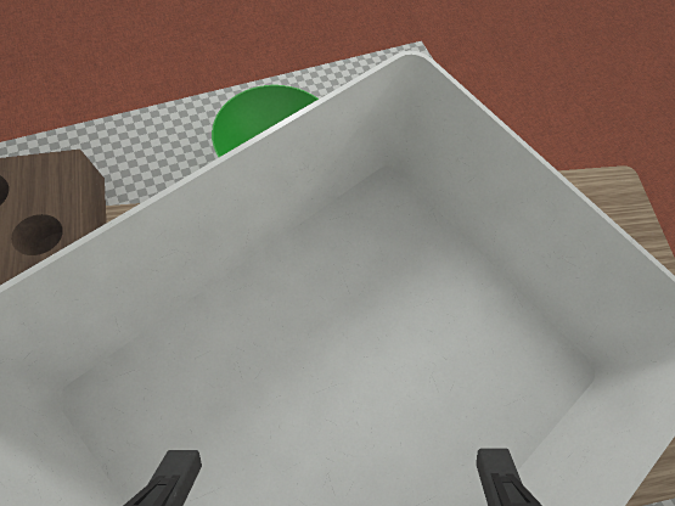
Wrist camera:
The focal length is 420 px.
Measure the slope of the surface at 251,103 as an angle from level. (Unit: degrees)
58°
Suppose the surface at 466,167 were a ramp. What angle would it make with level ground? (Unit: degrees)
90°
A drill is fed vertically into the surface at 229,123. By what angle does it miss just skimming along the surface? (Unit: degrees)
33°
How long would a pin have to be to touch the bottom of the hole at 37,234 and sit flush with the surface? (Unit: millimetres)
30 mm
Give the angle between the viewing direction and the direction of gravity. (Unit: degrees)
25°
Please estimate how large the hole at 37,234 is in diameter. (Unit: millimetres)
36 mm
